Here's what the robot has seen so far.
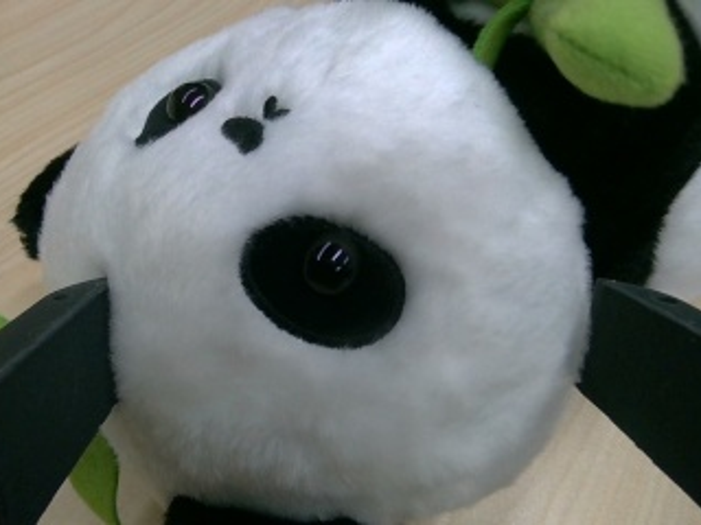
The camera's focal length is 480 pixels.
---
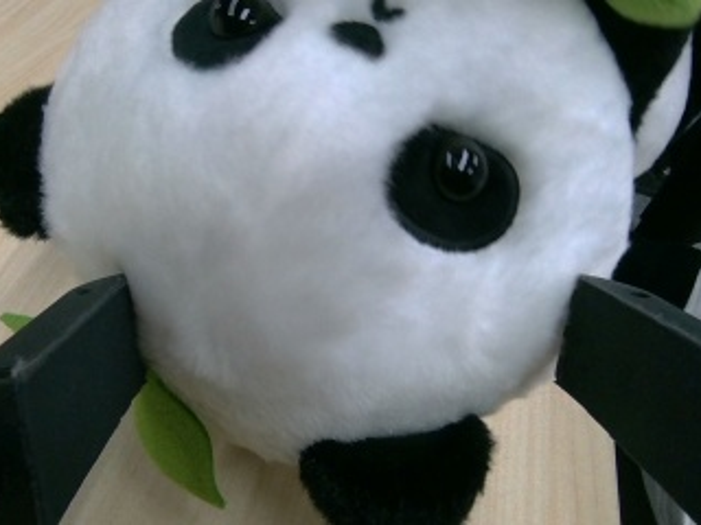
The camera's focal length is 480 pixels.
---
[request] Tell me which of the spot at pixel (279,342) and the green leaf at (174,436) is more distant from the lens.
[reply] the green leaf at (174,436)
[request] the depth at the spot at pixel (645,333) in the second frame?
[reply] 2.8 inches
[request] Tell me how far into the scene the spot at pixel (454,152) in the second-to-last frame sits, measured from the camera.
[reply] 2.8 inches
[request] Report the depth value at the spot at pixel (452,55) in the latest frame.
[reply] 3.1 inches
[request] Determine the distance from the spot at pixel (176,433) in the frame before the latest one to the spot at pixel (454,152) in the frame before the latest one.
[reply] 2.5 inches
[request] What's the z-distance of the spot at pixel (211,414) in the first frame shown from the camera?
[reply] 3.0 inches
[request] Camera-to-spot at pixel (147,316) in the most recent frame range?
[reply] 3.4 inches
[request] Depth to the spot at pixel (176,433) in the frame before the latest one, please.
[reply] 3.0 inches
